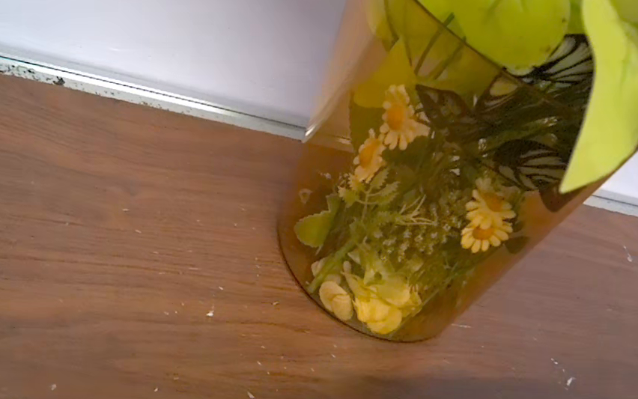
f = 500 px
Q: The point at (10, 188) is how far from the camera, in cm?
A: About 29.6 centimeters.
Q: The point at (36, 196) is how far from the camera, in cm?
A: About 29.9 centimeters.
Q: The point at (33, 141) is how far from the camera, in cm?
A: About 32.8 centimeters.
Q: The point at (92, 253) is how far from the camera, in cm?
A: About 28.5 centimeters.
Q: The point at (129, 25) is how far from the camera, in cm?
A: About 38.5 centimeters.
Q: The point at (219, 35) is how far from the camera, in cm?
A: About 39.9 centimeters.
